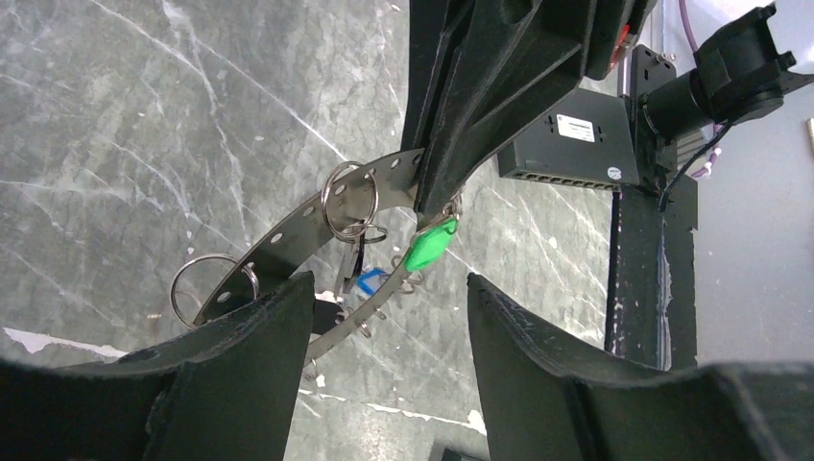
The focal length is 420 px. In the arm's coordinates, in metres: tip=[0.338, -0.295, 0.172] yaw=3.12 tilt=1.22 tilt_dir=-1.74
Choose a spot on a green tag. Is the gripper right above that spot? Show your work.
Green tag: at (431, 244)
Where the gripper would land: (313, 319)
Offset right in the image ≈ 0.032 m
Offset up in the image ≈ 0.026 m
Image right, in the arm's axes = (cos(yaw), sin(yaw)) = (cos(3.12), sin(3.12)) = (-1.000, 0.022)
Image up, in the arm's axes = (-sin(yaw), cos(yaw)) = (-0.022, -1.000)
Move = offset right · image right + offset up · image up = 0.032 · (-1.000, 0.022) + 0.026 · (-0.022, -1.000) = (-0.033, -0.025) m
Goal = tip + move = (0.338, -0.295) + (-0.033, -0.025) = (0.305, -0.320) m
Distance to move = √((-0.033)² + (-0.025)²) = 0.041 m
Lined up (within 0.02 m)? 0.041 ≥ 0.02, so no
